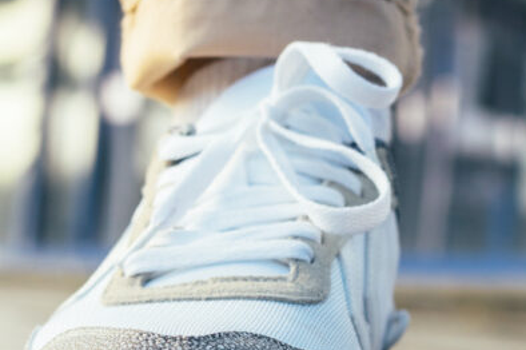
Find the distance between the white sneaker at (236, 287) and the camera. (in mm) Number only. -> 612
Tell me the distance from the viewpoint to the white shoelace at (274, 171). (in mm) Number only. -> 657
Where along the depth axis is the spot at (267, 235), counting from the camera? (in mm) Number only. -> 633
